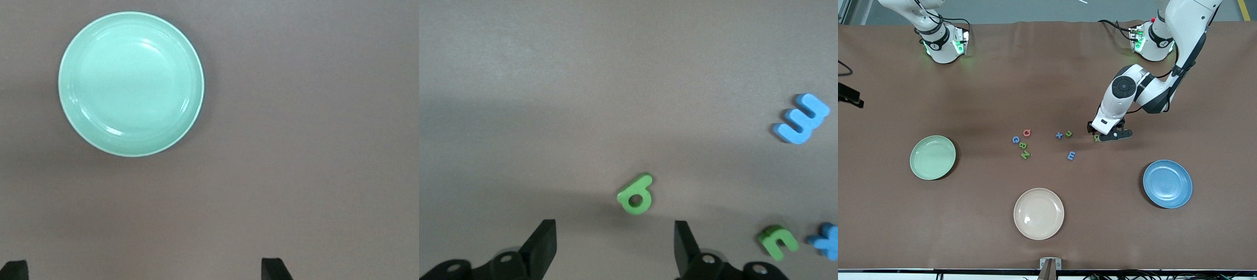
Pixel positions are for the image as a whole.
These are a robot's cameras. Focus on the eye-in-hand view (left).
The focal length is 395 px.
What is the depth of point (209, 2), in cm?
53.1
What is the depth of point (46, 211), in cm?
60.8
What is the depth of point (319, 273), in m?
0.625
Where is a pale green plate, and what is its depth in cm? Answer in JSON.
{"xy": [130, 85], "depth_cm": 55.6}
